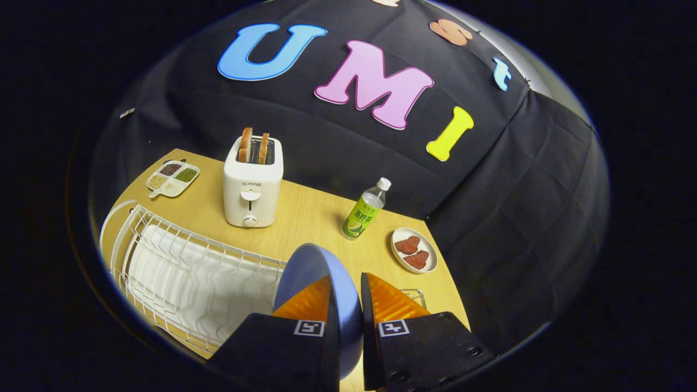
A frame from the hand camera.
What's the distance from my viewpoint to the white toaster seen at 252,182? Answer in a sentence.
Answer: The estimated depth of the white toaster seen at 252,182 from the camera is 27.7 centimetres.
The surface at 277,164 vs the wooden table seen at 311,215: is the first one nearer the camera? Yes or no?
Answer: Yes.
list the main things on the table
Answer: A toaster with bread in it, a bottle, a white dish rack, a divided tray of food and a dish with reddish-brown pieces.
Identify the one closer to the camera: the green-labelled bottle seen at 364,212 or the surface at 222,154. Answer in a sentence.
Answer: Comparing how far the green-labelled bottle seen at 364,212 and the surface at 222,154 are from the camera, the nearer is the green-labelled bottle seen at 364,212.
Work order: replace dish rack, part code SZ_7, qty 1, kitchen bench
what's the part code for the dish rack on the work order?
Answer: SZ_7
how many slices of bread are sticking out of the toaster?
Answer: There are two slices sticking out.
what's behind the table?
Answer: A black fabric-like backdrop with big colourful letters on it.
